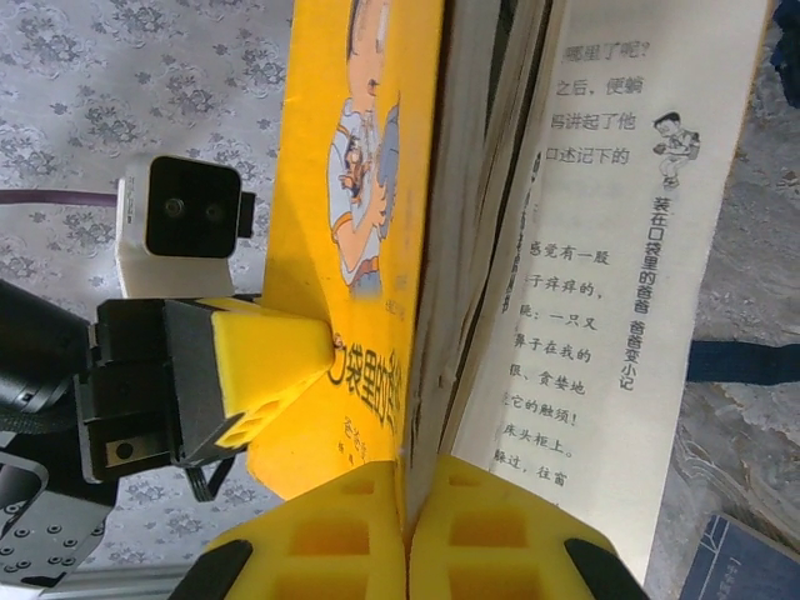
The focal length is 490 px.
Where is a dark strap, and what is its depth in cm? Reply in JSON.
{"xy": [715, 361], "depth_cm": 28.2}
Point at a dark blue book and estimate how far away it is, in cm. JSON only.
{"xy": [740, 565], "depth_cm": 24.5}
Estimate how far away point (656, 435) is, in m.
0.11
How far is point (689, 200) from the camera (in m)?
0.10
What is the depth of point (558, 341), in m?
0.12
